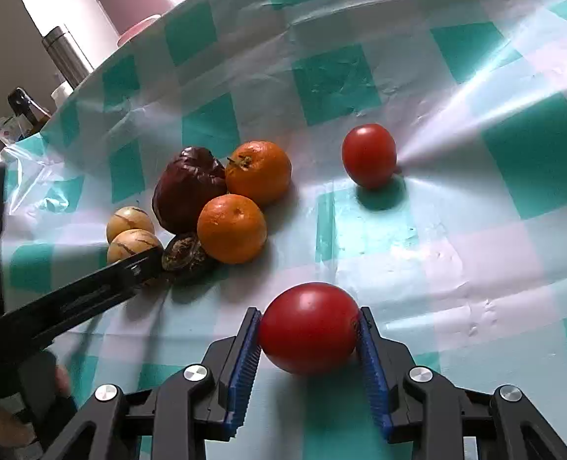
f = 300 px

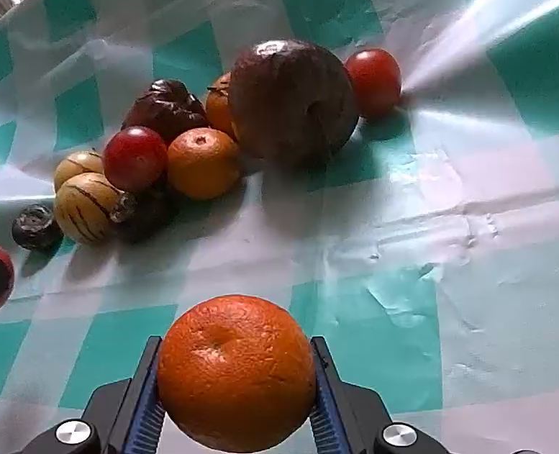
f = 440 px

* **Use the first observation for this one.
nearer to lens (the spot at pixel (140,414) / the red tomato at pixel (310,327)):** The spot at pixel (140,414)
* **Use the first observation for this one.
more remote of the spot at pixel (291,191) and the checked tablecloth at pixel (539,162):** The spot at pixel (291,191)
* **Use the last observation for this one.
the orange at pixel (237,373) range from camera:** 3.6 inches
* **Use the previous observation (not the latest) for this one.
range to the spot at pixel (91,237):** 10.5 inches
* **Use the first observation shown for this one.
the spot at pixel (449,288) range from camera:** 4.6 inches
